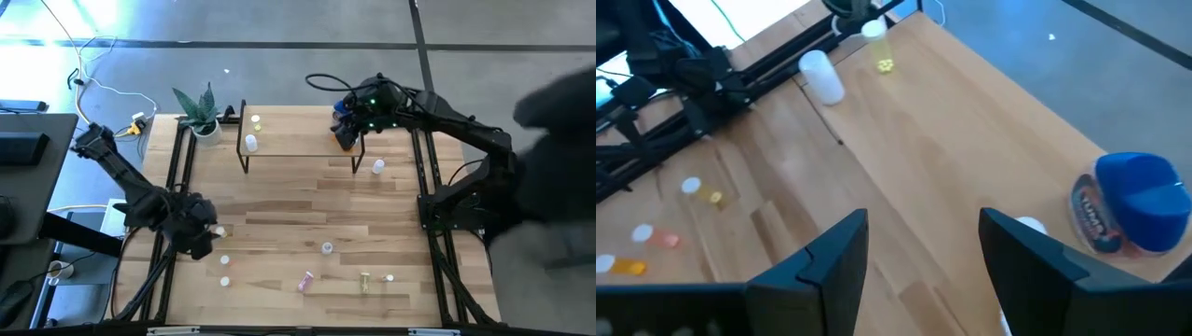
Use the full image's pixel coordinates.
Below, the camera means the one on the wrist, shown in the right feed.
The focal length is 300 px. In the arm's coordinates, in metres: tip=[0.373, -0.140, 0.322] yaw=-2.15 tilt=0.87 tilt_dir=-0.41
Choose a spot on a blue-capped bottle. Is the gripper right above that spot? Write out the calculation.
Blue-capped bottle: pixel (1130, 203)
Where the gripper would land: (952, 285)
Gap right in the image ≈ 0.118 m
Gap up in the image ≈ 0.035 m
Image right, in the arm's axes = (cos(yaw), sin(yaw)) = (cos(-2.15), sin(-2.15)) = (-0.547, -0.837)
Image up, in the arm's axes = (-sin(yaw), cos(yaw)) = (0.837, -0.547)
Move = gap right · image right + gap up · image up = 0.118 · (-0.547, -0.837) + 0.035 · (0.837, -0.547) = (-0.035, -0.118) m
Target = tip + move = (0.373, -0.140) + (-0.035, -0.118) = (0.338, -0.258) m
Distance to move = √((-0.035)² + (-0.118)²) = 0.123 m
Lined up (within 0.02 m)? 0.123 ≥ 0.02, so no
